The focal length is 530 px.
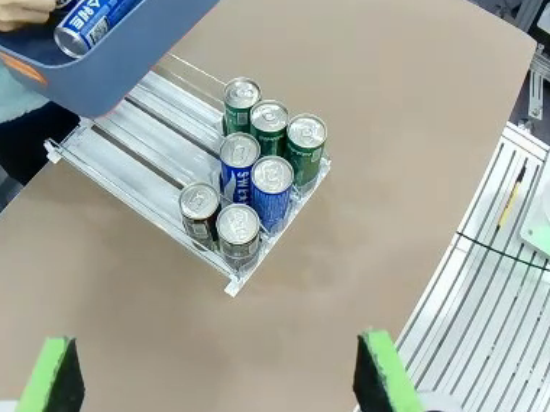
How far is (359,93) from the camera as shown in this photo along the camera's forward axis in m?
0.861

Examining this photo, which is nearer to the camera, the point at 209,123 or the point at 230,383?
the point at 230,383

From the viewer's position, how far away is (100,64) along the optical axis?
527 mm

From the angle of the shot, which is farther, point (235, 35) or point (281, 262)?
point (235, 35)

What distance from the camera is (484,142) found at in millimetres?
834

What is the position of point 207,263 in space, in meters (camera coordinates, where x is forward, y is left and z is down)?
(0.725, 0.094, 0.082)

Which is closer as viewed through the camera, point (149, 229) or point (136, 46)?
point (136, 46)

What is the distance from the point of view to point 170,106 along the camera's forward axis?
0.830 m

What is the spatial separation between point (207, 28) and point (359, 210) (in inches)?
17.21

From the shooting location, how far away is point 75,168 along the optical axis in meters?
0.778

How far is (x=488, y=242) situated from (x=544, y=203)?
0.507ft

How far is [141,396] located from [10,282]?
260 mm

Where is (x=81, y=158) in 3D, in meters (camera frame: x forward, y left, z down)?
(0.783, 0.305, -0.075)

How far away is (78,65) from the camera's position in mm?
498

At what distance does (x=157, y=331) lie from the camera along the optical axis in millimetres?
680

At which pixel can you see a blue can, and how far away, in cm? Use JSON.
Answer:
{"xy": [100, 7], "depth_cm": 56.7}

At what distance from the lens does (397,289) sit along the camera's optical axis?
2.374ft

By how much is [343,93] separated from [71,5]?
0.468 metres
